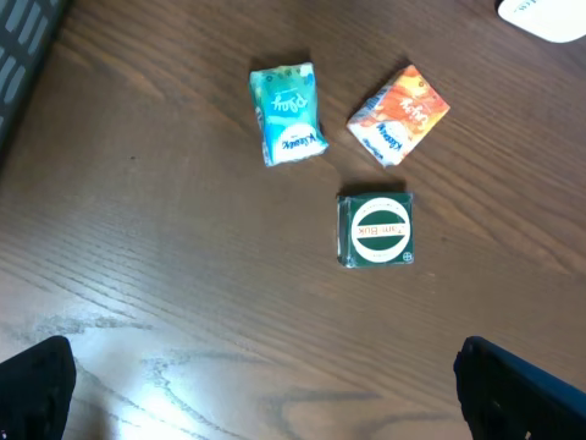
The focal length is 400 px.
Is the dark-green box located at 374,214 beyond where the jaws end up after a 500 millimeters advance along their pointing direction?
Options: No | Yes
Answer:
No
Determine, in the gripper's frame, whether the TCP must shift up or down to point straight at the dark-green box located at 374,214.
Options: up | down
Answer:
down
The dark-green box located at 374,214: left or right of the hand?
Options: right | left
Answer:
right
